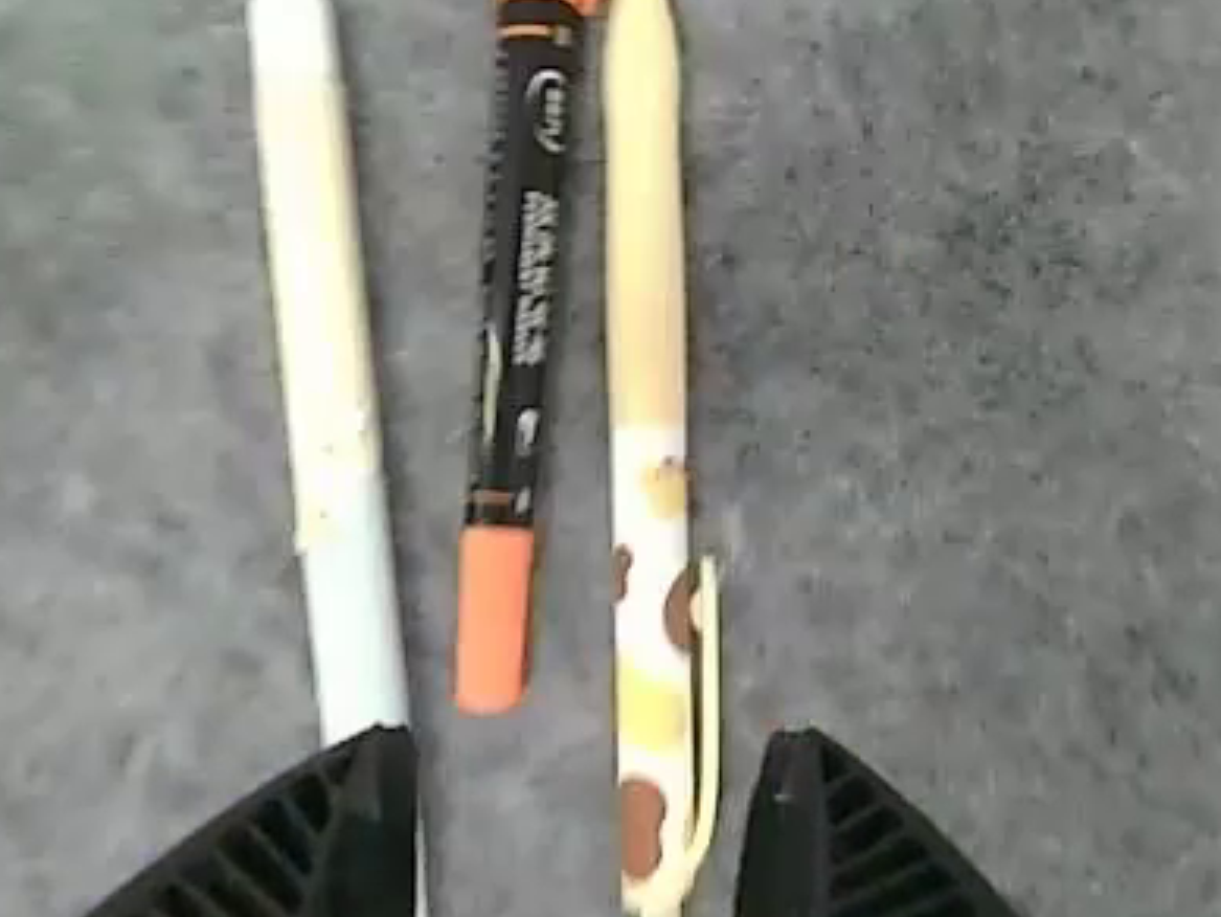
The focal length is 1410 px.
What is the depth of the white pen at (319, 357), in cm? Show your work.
Physical size ~ 1.4 cm
Edge pixels: (279, 362), (370, 353)
Apparent size = sqrt((370 - 279)**2 + (362 - 353)**2) = 91 px
Depth = focal length * physical size / apparent size = 1410 * 1.4 / 91 = 21.7 cm
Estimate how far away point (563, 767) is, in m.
0.22
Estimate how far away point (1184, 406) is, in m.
0.22
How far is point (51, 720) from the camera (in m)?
0.22
